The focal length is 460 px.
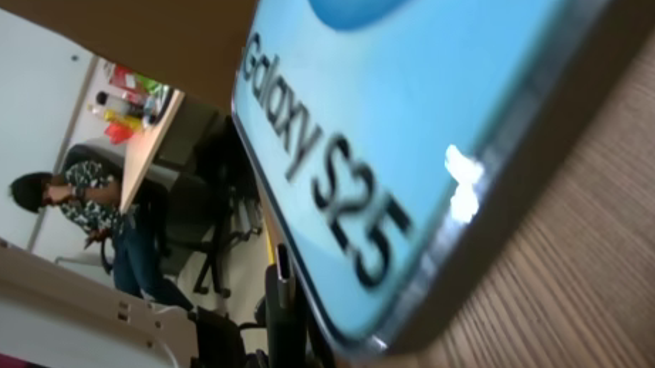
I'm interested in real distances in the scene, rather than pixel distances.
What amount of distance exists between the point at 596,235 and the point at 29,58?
2.442 m

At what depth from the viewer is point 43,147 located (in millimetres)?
2297

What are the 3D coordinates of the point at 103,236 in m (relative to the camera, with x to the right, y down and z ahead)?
(-1.223, 0.286, 2.391)

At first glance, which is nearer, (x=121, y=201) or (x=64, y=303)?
(x=64, y=303)

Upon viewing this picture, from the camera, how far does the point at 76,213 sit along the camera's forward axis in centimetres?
235.5

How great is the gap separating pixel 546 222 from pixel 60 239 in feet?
9.488

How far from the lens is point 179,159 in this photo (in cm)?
248.4

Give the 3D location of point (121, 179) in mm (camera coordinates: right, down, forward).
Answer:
(-1081, -22, 2329)

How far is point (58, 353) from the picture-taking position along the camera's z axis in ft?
0.897

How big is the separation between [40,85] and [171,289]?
118.5 centimetres

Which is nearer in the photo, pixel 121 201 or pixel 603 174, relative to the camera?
pixel 603 174

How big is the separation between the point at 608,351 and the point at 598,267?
0.048 meters

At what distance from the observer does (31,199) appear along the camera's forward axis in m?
2.258

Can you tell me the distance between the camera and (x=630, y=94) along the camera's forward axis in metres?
0.306

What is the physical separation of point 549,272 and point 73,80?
2.408 meters

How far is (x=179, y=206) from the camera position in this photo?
2.557 meters

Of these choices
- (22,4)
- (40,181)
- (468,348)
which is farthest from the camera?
(40,181)

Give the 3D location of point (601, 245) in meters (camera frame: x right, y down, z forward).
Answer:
(0.164, 0.037, 0.289)

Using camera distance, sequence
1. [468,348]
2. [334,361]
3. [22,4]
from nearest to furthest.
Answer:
1. [468,348]
2. [334,361]
3. [22,4]

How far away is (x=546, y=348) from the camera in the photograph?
11.54 inches

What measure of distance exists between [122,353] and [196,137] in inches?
89.06

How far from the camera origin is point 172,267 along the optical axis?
2.866 metres

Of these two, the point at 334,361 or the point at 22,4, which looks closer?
the point at 334,361
